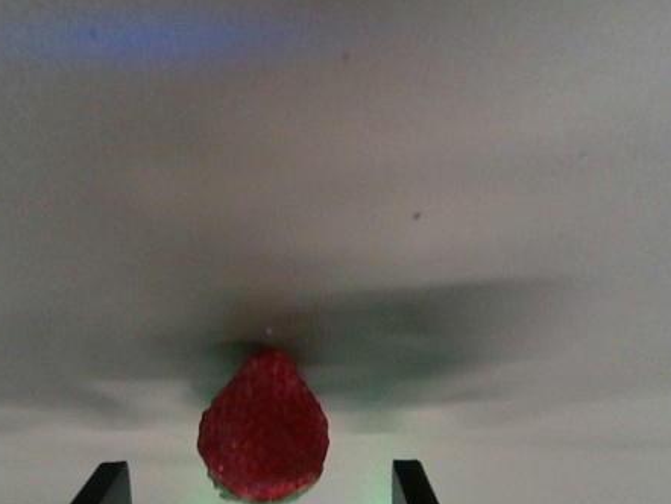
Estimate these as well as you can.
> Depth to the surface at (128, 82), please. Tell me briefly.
Approximately 8.7cm.
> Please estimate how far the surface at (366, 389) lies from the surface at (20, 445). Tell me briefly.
About 11.8cm.
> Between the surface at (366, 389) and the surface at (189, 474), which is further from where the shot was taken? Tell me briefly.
Looks like the surface at (189, 474).
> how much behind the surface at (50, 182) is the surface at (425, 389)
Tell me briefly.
About 5.7cm.
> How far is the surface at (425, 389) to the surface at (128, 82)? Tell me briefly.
Estimated: 11.0cm.
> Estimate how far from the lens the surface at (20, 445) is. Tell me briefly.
The depth is 18.4cm.
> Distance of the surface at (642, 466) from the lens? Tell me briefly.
Close to 20.0cm.
